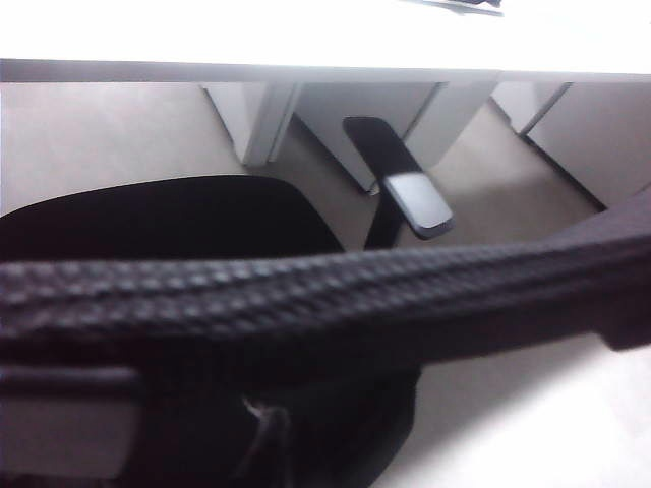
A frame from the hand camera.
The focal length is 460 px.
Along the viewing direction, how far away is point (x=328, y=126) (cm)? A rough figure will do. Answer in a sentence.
Point (x=328, y=126) is at a depth of 162 centimeters.
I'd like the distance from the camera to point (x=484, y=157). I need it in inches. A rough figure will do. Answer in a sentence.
The camera is separated from point (x=484, y=157) by 80 inches.
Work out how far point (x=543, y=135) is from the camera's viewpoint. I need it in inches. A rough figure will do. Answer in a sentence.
The camera sees point (x=543, y=135) at a depth of 90 inches.
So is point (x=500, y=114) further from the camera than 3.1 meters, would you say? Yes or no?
No.
